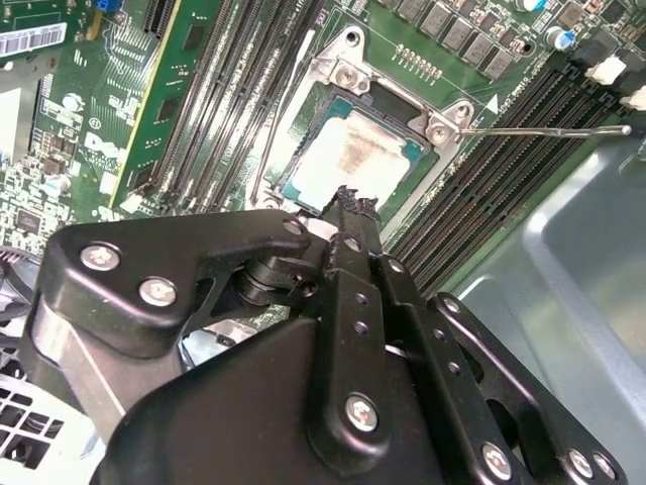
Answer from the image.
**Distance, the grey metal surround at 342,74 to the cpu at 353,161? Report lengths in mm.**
36 millimeters.

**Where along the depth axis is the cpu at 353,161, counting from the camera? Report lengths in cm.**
17.7 centimeters.

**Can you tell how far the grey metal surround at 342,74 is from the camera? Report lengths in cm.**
16.0 centimeters.

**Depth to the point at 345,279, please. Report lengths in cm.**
9.7 centimeters.

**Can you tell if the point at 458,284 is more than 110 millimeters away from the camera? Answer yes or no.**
Yes.

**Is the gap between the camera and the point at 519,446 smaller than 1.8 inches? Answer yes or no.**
No.

